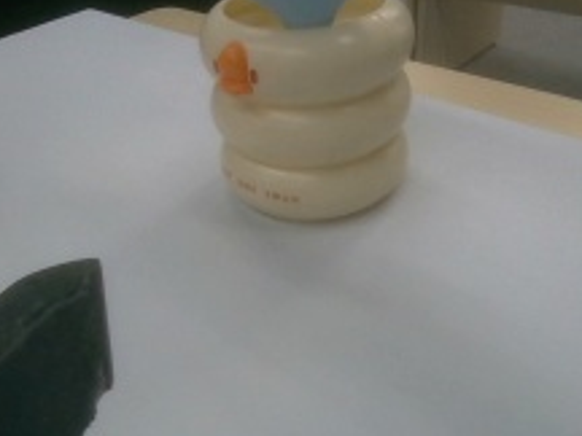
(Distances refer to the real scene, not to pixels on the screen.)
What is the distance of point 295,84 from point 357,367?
0.403 ft

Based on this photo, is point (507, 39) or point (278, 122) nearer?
point (278, 122)

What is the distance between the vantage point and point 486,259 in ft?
0.900

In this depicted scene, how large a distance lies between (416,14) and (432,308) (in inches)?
67.45

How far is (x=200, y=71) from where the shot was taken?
491 mm

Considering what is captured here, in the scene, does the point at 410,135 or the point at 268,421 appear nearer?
the point at 268,421

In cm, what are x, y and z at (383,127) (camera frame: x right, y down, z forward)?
(4.5, -4.3, 28.3)

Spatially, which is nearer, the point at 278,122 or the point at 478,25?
the point at 278,122

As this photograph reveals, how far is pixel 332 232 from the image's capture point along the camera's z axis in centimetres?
30.1

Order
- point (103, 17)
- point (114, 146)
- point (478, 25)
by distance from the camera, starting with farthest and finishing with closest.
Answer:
point (478, 25) → point (103, 17) → point (114, 146)

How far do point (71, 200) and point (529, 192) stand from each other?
10.26 inches

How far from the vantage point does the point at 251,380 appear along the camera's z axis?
23.0 centimetres

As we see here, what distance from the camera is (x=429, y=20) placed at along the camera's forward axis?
1801mm

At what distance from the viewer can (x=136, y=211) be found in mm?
334

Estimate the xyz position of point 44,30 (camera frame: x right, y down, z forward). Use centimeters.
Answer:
(-24.5, -18.6, 60.1)

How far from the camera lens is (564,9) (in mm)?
1569

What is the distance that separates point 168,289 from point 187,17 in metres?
0.479

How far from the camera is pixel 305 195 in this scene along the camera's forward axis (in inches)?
11.41

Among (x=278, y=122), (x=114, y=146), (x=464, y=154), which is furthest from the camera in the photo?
(x=114, y=146)

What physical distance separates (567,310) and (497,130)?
0.161m

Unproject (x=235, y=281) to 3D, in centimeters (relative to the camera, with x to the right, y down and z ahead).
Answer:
(-2.6, 3.0, 27.9)

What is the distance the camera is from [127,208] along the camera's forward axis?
0.337 m

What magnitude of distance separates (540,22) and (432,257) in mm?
2426
